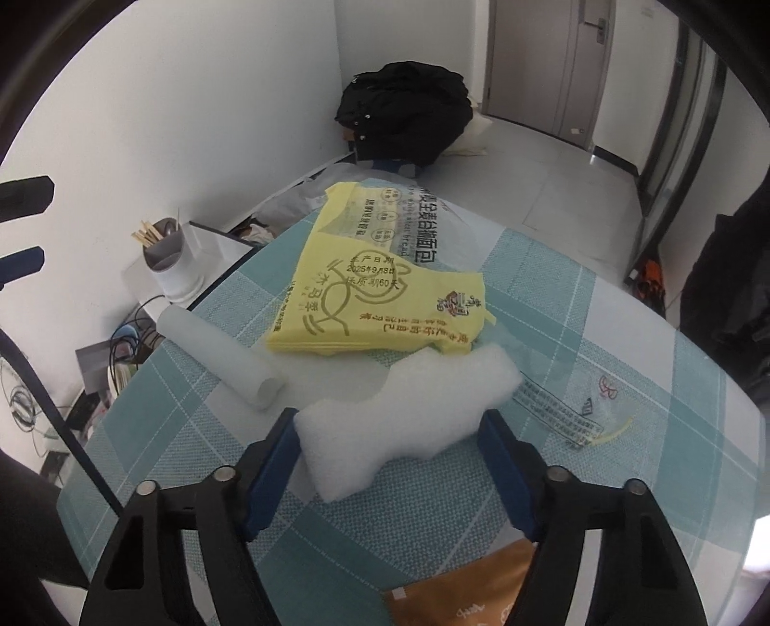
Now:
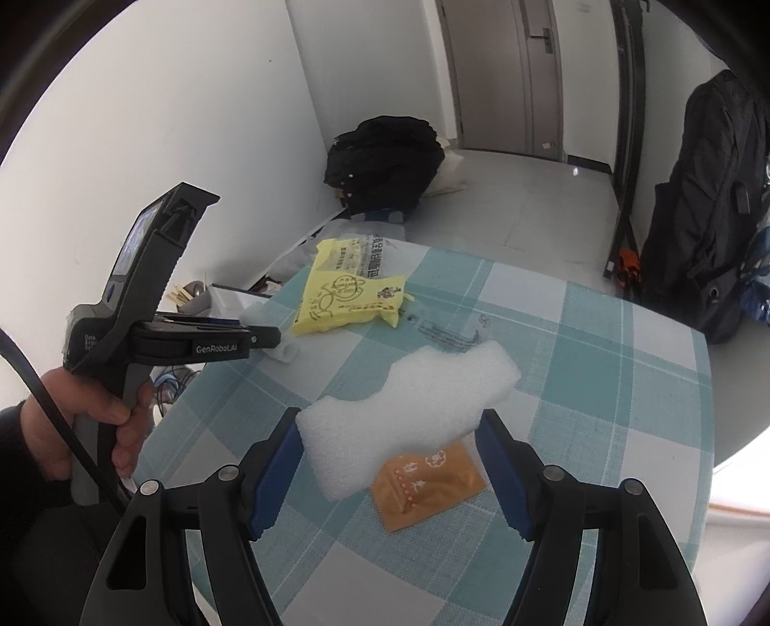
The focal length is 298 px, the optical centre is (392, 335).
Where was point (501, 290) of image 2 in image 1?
[606, 324]
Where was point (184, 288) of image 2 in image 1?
[154, 225]
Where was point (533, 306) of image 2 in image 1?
[643, 360]
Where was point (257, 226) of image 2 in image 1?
[249, 160]
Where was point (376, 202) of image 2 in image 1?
[389, 151]
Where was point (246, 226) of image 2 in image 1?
[236, 158]
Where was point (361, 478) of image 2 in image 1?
moved
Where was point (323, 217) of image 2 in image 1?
[325, 158]
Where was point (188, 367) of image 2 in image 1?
[152, 319]
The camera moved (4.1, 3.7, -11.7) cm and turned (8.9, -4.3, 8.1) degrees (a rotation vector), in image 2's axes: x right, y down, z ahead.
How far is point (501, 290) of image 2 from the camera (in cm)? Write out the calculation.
Same point in image 1: (606, 324)
Lens distortion: too large to triangulate
Depth: about 25.4 cm
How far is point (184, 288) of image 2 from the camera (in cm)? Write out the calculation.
Same point in image 1: (154, 225)
Lens distortion: too large to triangulate
Depth: about 67.9 cm
